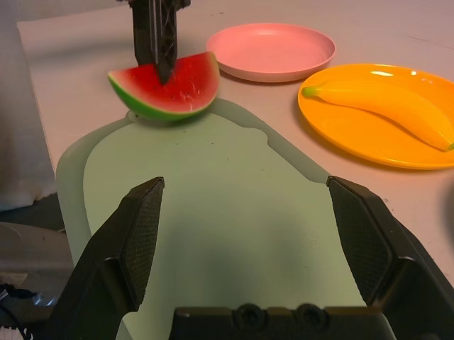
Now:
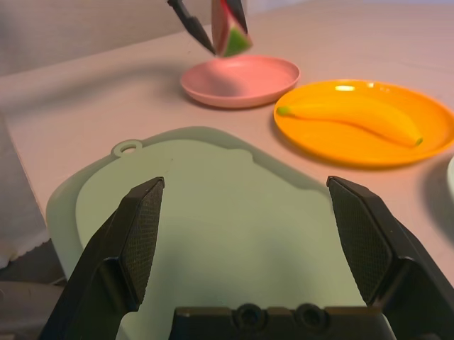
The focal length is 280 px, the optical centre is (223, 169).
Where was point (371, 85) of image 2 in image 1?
[413, 74]
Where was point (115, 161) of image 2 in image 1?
[128, 125]
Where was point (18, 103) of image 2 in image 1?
[42, 52]
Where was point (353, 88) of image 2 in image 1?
[391, 75]
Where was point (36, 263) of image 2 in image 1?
[57, 206]
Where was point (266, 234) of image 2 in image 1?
[267, 224]
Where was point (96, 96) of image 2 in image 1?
[119, 53]
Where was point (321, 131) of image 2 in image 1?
[346, 120]
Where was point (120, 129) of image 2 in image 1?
hidden
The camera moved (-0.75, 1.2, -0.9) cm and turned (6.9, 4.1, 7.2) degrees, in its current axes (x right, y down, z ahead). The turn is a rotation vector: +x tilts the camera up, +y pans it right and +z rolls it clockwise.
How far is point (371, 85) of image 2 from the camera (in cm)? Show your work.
In image 1: (413, 74)
Lens distortion: small
With the camera's turn undone = (413, 74) rotated by (-6.9, -4.1, -7.2) degrees = (369, 94)
Parallax in y = 94 - 85 = 9 px, too small to triangulate
Depth ≈ 33.5 cm
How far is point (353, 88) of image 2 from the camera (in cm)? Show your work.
In image 1: (391, 75)
Lens distortion: small
With the camera's turn undone = (391, 75) rotated by (-6.9, -4.1, -7.2) degrees = (350, 96)
Parallax in y = 96 - 88 = 8 px, too small to triangulate
Depth ≈ 33.8 cm
